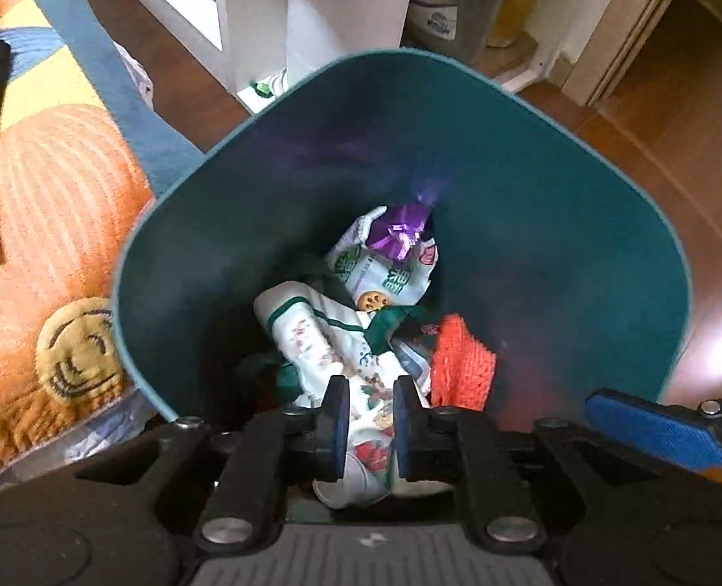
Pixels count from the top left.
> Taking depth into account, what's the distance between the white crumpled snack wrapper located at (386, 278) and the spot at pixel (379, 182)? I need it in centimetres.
about 7.3 centimetres
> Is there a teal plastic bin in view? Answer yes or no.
yes
